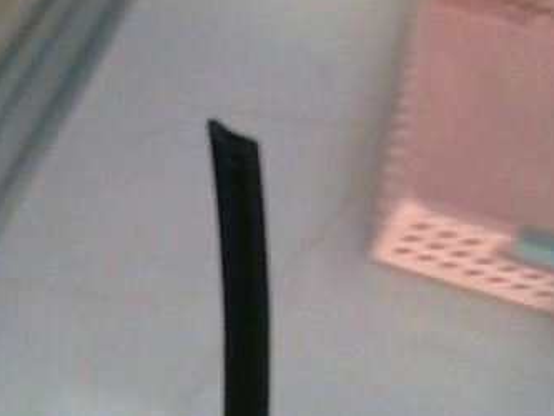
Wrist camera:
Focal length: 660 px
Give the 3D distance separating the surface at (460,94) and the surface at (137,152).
25.0 cm
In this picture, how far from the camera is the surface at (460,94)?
51.7 cm
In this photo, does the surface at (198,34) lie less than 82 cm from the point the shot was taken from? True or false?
True
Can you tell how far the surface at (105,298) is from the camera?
37.8 cm
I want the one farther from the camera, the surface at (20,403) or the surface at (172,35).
The surface at (172,35)
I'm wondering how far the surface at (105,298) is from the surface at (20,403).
7.6 cm
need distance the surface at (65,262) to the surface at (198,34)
22.0 cm
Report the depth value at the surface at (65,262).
38.6 cm
